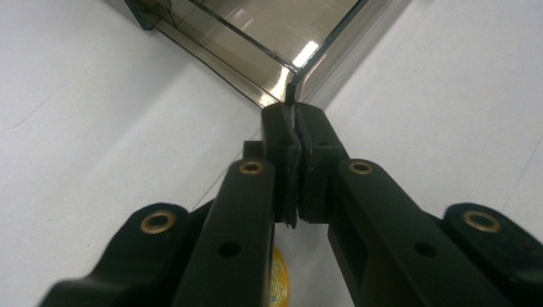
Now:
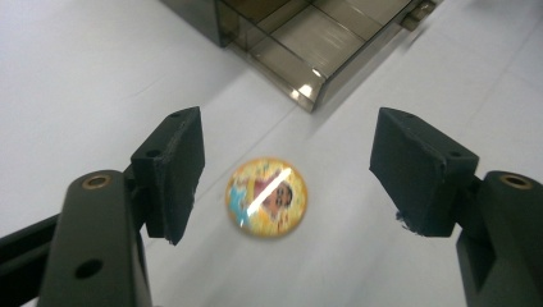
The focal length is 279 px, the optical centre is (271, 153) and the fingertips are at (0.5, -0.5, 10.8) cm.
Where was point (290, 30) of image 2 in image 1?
out of view
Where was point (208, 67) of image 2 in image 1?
[129, 65]
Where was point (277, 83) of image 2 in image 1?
[233, 82]
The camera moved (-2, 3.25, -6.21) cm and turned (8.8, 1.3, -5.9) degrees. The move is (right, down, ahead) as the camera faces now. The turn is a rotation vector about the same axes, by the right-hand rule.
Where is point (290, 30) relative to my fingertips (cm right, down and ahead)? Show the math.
Match in image 1: out of view, so can't triangulate
Depth by eye ≈ 21.0 cm
Right of the camera = (x - centre x) * depth / focal length = (290 - 271) * 21.0 / 279 = 1.4 cm
Down from the camera = (y - centre y) * depth / focal length = (30 - 153) * 21.0 / 279 = -9.3 cm
Offset = (right, down, depth) - fingertips = (1.4, -9.3, 21.0) - (0.5, -0.5, 10.8) = (0.9, -8.8, 10.2) cm
Between the fingers? no
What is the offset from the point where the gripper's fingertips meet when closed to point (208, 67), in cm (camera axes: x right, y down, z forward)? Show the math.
Match in image 1: (129, 65)
Lens distortion: small
Without the rotation = (129, 65) rotated by (-8.8, -1.3, 5.9) degrees = (134, 96)
Disparity in x = 134 - 208 = -74 px
Pixels from centre = 134 - 271 = -137 px
Depth = (focal length * move right - pixels from centre * move ahead) / disparity = (279 * (-2) - (-137) * (-6.21)) / (-74) = (-558 - 850.77) / (-74) = -1408.77 / (-74) = 19.0 cm
Right of the camera = (x - centre x) * depth / focal length = (208 - 271) * 19.0 / 279 = -4.3 cm
Down from the camera = (y - centre y) * depth / focal length = (67 - 153) * 19.0 / 279 = -5.9 cm
Offset = (right, down, depth) - fingertips = (-4.3, -5.9, 19.0) - (0.5, -0.5, 10.8) = (-4.8, -5.4, 8.2) cm
Between the fingers? no
